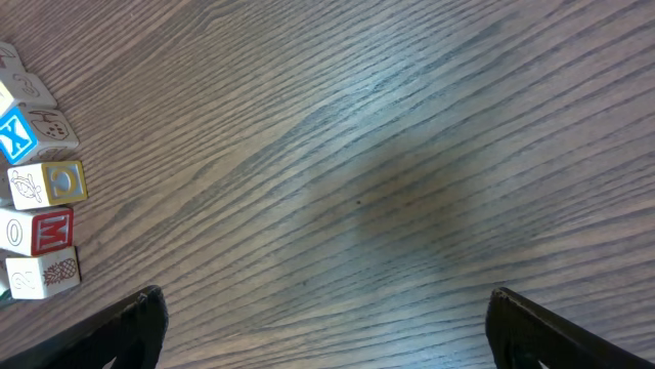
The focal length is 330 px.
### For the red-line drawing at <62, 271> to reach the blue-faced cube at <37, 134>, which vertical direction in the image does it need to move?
up

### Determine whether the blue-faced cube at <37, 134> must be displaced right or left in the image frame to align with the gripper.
right

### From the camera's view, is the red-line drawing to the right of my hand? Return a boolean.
false

